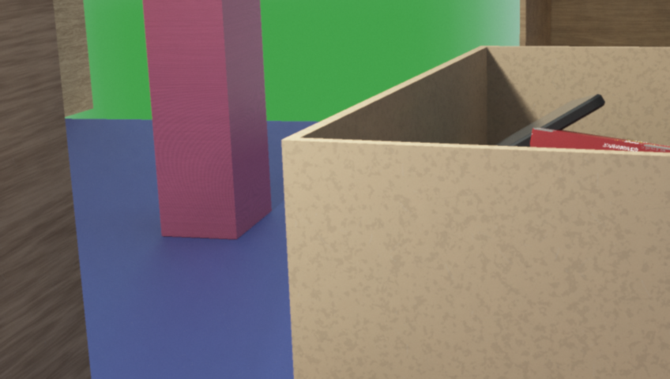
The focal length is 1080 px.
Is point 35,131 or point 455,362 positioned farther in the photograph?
point 35,131

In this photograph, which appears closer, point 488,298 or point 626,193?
point 626,193

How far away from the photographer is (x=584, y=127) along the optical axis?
34.56 inches

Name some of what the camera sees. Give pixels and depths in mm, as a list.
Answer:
- phone (557, 121): 670 mm

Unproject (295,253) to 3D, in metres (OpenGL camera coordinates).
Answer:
(-0.021, -0.033, -0.555)

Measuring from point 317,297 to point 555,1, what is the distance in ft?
6.78

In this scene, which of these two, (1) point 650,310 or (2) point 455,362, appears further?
(2) point 455,362

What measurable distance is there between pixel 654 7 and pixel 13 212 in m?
1.76

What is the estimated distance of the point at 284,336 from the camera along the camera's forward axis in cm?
272.5

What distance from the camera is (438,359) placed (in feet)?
1.77

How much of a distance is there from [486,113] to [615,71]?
0.11m

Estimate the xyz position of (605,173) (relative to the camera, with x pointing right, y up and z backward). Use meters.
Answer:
(0.122, 0.007, -0.485)

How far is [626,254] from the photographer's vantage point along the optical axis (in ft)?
1.61

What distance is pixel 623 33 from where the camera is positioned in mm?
2457

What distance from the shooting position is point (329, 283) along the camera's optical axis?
551mm

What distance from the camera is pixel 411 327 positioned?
0.54 metres

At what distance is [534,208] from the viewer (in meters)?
0.50

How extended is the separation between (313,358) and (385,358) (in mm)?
41
